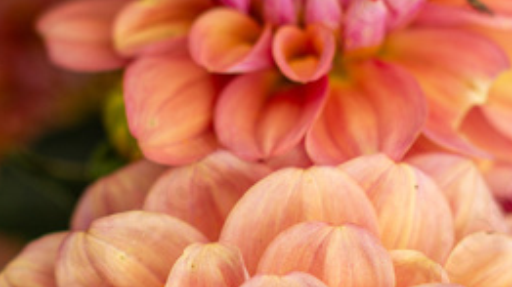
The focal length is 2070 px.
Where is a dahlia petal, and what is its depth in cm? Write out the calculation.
Location: (294, 207)
Edges: (219, 231), (362, 188)
Size in pixels = sqrt((362 - 219)**2 + (231 - 188)**2) = 149 px
Physical size ~ 2.1 cm
Distance = focal length * physical size / size in pixels = 2070 * 2.1 / 149 = 29.2 cm
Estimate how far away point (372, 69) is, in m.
0.305
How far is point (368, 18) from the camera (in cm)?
30.2
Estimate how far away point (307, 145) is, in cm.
29.6
